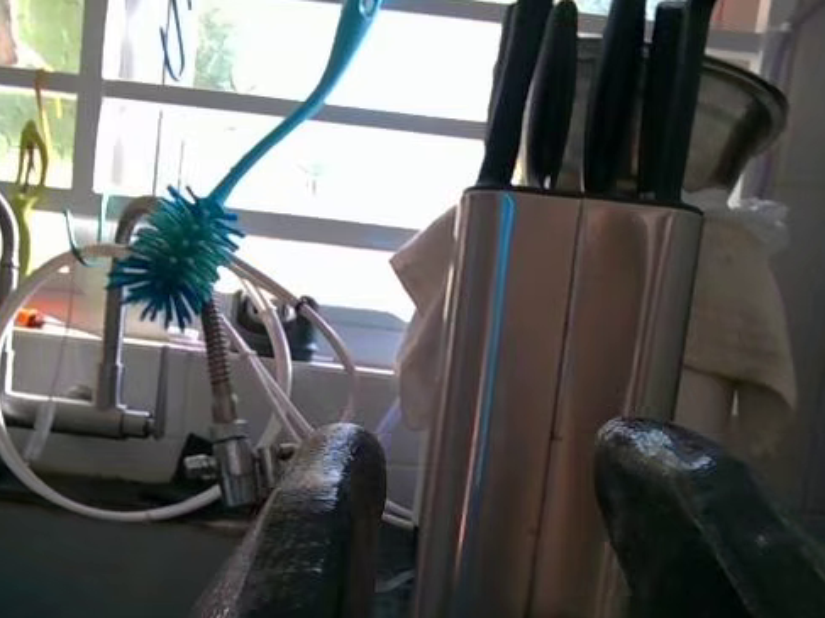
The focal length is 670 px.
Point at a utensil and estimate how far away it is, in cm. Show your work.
Pixel: (615, 75)
Edges: (589, 93), (635, 99)
Span in the image = sqrt((635 - 589)^2 + (99 - 93)^2) = 46 px
Actual span: about 2.2 cm
Distance = focal length * actual span / span in the image = 670 * 2.2 / 46 = 32.0 cm
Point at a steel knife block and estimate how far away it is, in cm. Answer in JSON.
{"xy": [571, 288], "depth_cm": 28.6}
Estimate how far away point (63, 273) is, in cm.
57.5
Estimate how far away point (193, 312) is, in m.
0.414
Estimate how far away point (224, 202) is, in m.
0.443
